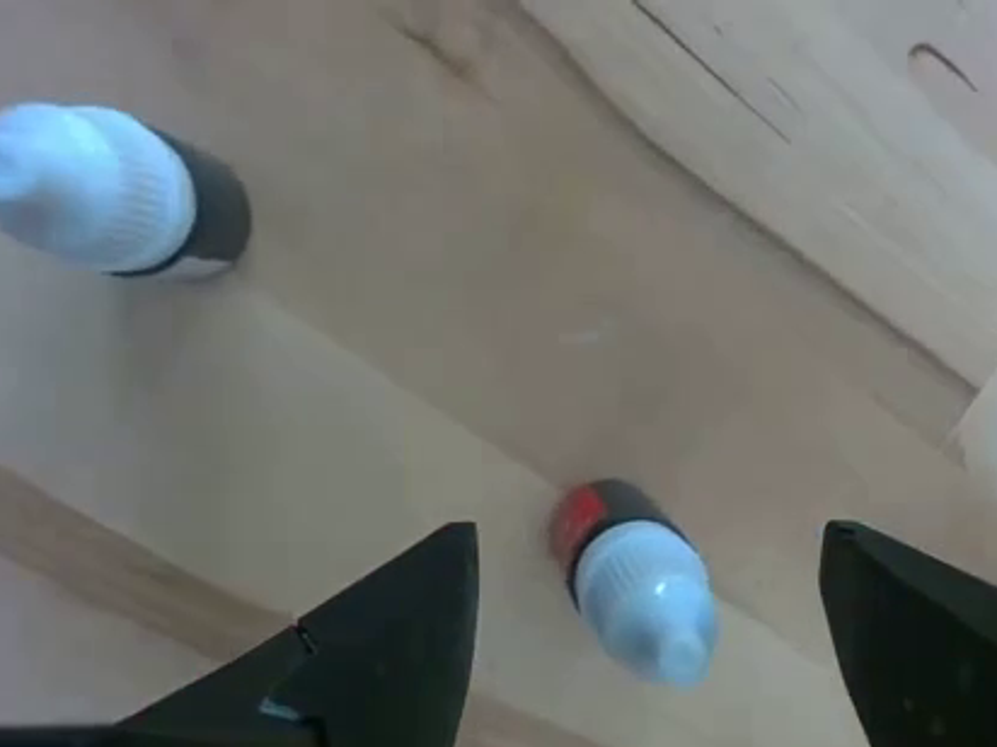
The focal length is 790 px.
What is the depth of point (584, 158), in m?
0.13
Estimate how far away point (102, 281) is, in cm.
12.0
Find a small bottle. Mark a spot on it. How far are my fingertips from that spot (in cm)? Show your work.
Where the fingertips would meet: pixel (672, 571), depth ≈ 10.9 cm
Small bottle: pixel (95, 189), depth ≈ 7.8 cm
Forward = object depth - fingertip depth = 7.8 - 10.9 = -3.1 cm
Right of the fingertips ≈ -6.0 cm
Down from the fingertips ≈ -4.3 cm
Total distance = sqrt(forward^2 + right^2 + down^2) = sqrt((-3.1)^2 + (-6.0)^2 + (-4.3)^2) = 8.0 cm
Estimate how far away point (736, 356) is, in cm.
13.9
